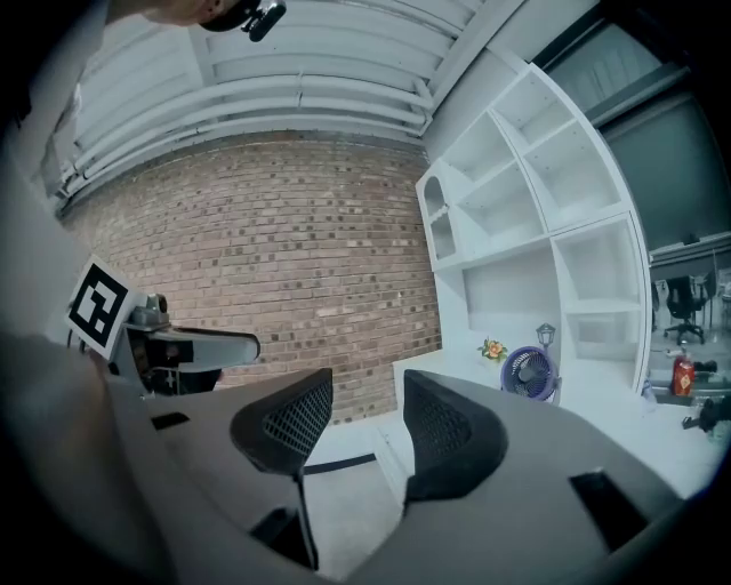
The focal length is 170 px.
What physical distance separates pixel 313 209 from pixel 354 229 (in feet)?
0.967

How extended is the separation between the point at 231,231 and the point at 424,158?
1689mm

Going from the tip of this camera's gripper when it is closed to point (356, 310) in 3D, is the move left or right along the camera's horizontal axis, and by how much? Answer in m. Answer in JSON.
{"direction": "left", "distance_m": 0.054}

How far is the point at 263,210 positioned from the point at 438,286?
1.206 metres

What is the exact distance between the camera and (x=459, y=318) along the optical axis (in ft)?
3.541

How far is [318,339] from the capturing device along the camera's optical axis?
0.958 meters

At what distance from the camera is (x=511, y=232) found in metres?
0.742

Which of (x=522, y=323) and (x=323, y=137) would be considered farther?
(x=323, y=137)

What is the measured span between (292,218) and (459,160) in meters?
1.081

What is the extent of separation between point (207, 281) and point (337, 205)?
37.27 inches

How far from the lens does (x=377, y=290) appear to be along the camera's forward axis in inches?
42.91

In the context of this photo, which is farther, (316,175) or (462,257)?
(316,175)

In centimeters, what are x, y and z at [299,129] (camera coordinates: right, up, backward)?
(-54.9, 128.1, -107.7)

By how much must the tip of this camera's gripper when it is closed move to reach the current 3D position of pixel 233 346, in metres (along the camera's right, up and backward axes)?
(-0.113, -0.001, -0.022)

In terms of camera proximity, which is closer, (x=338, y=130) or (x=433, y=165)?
(x=433, y=165)

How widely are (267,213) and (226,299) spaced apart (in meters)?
0.580

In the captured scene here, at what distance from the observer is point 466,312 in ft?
3.611

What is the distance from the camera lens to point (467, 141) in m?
0.678

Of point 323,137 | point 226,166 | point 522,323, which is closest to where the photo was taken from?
point 522,323

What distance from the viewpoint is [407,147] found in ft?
4.373

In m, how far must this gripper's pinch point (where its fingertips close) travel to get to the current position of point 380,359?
1.030

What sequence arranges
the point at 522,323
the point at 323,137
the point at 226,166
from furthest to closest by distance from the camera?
the point at 323,137
the point at 226,166
the point at 522,323

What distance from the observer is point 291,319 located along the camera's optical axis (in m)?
0.932

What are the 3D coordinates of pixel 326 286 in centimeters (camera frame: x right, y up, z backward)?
(-24.1, 0.1, -100.6)

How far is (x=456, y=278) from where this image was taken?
3.624ft

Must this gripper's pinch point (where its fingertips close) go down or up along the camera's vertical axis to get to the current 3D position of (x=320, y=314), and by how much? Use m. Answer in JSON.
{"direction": "down", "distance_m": 0.112}

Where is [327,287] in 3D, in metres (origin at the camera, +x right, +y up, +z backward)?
(-0.235, -0.006, -1.007)
